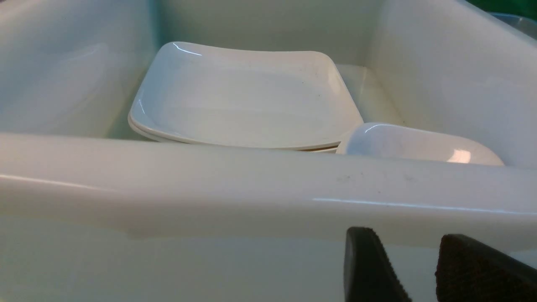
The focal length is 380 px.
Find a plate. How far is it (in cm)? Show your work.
Position in the image: (224, 97)
Opposite edges: (139, 89), (354, 104)
Size in the image = sqrt((354 - 139)^2 + (104 - 89)^2) = 216 px
True size: about 22.5 cm
Distance from the camera = focal length * true size / size in the image = 380 * 22.5 / 216 = 39.6 cm
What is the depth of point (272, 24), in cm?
53.8
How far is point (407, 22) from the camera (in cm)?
45.9
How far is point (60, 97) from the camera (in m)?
0.309
